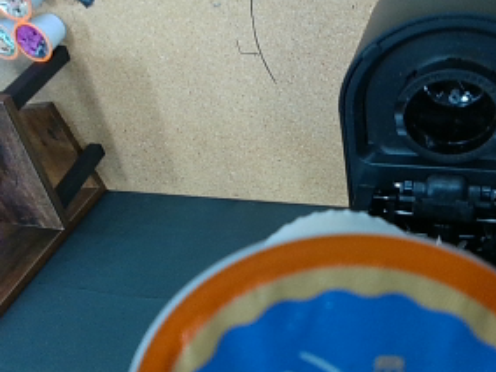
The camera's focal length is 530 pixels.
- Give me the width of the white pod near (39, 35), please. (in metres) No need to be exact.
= 0.06
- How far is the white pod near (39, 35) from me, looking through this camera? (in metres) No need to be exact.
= 0.64
